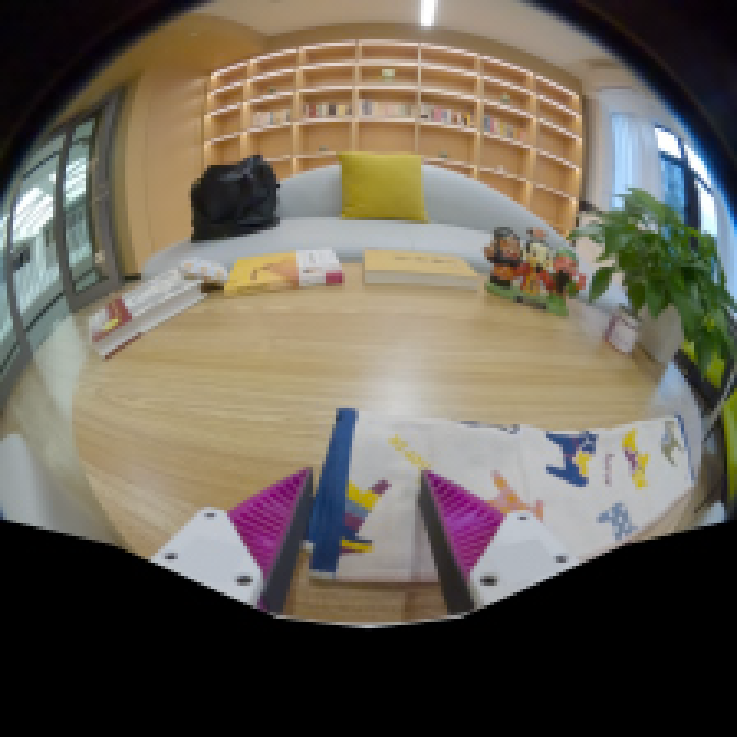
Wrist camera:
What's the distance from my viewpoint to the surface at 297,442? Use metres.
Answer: about 0.223m
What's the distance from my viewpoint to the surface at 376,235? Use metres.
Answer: about 0.938m
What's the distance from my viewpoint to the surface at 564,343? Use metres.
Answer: about 0.365m
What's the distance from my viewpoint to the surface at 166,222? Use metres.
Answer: about 1.825m
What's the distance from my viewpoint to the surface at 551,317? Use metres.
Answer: about 0.430m
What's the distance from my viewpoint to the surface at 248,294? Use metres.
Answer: about 0.429m
